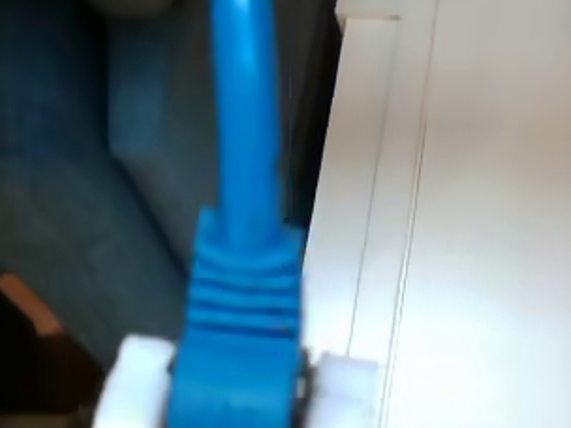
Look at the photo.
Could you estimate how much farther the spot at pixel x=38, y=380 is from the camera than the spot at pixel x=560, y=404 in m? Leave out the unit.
0.82
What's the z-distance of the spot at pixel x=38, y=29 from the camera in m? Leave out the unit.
1.20
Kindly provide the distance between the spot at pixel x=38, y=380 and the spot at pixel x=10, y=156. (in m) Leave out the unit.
1.52
